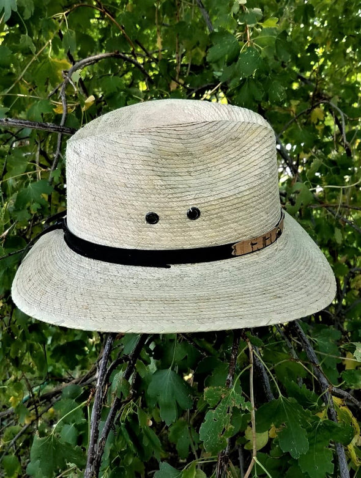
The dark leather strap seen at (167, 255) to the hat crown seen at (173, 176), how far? 73 millimetres
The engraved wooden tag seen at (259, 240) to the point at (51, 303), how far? 208 millimetres
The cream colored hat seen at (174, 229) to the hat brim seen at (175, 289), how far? 60 millimetres
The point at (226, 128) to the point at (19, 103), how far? 337 millimetres
